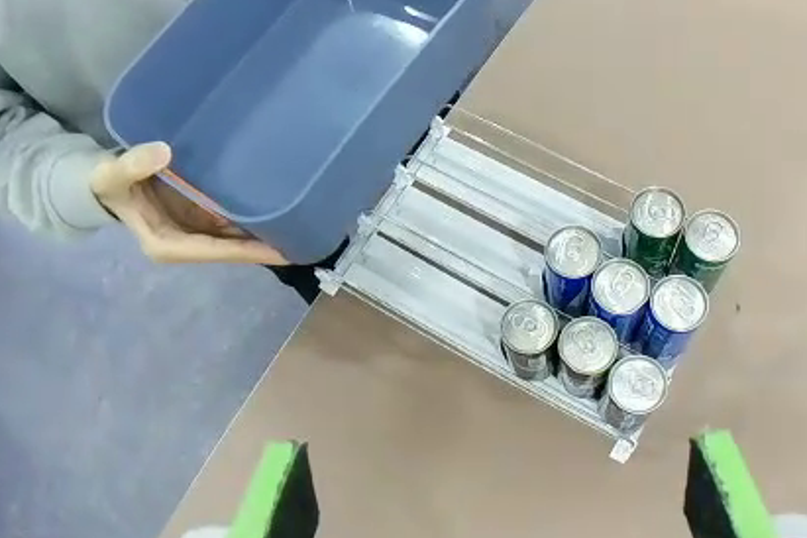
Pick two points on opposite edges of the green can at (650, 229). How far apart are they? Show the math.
Physical span ≈ 4.8 cm
Edge pixels: (626, 223), (677, 237)
Span in pixels = √((677 − 626)² + (237 − 223)²) = 53 px
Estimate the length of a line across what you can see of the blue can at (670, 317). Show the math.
Physical span ≈ 4.5 cm
Edge pixels: (650, 306), (694, 332)
Span in pixels = √((694 − 650)² + (332 − 306)²) = 51 px
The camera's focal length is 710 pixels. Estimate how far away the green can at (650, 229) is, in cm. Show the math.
Distance = focal length × physical span ÷ span in pixels = 710 × 4.8 ÷ 53 = 64.3 cm
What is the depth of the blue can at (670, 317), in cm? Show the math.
Distance = focal length × physical span ÷ span in pixels = 710 × 4.5 ÷ 51 = 62.6 cm
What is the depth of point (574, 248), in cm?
62.5
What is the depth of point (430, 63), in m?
0.543
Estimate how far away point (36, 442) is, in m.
1.579
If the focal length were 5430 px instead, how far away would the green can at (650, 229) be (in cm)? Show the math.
Distance = focal length × physical span ÷ span in pixels = 5430 × 4.8 ÷ 53 = 491.8 cm
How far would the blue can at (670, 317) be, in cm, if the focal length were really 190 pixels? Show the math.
Distance = focal length × physical span ÷ span in pixels = 190 × 4.5 ÷ 51 = 16.8 cm
